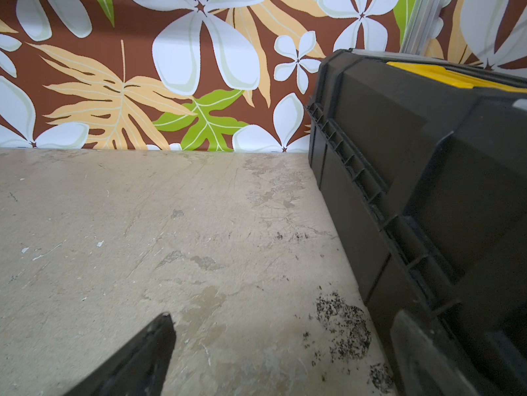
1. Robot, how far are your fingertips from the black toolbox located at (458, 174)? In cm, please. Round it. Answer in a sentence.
The black toolbox is located 11 centimetres from the end effector's fingertips.
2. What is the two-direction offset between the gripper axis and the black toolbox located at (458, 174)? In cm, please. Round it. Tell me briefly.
You'd move 9 centimetres to the right and 5 centimetres up.
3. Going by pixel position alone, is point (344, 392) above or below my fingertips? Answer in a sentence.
In the picture, point (344, 392) is below the fingertips.
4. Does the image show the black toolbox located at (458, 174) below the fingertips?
No.
